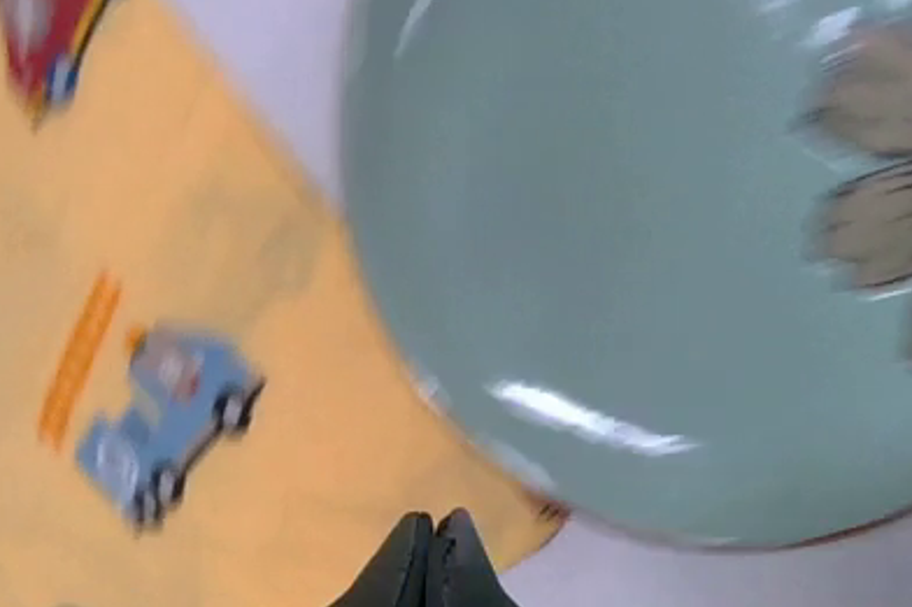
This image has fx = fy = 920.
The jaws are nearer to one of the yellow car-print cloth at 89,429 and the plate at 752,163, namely the plate.
